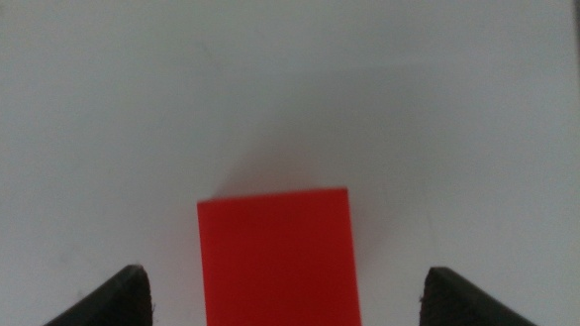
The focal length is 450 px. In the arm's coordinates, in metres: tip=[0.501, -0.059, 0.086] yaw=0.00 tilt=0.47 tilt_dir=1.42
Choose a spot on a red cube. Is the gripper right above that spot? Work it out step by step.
Red cube: at (279, 268)
Spot straight below the gripper: (277, 292)
Error right in the picture ≈ 0.001 m
Error up in the picture ≈ 0.007 m
Picture right, in the arm's axes = (cos(yaw), sin(yaw)) = (cos(0.00), sin(0.00)) = (1.000, 0.000)
Picture up, in the arm's axes = (-sin(yaw), cos(yaw)) = (0.000, 1.000)
Move = error right × picture right + error up × picture up = 0.001 × (1.000, 0.000) + 0.007 × (0.000, 1.000) = (0.001, 0.007) m
New position = tip + move = (0.501, -0.059) + (0.001, 0.007) = (0.502, -0.052) m
Length of the move = √(0.001² + 0.007²) = 0.007 m
Lined up (within 0.02 m)? 0.007 < 0.02, so yes
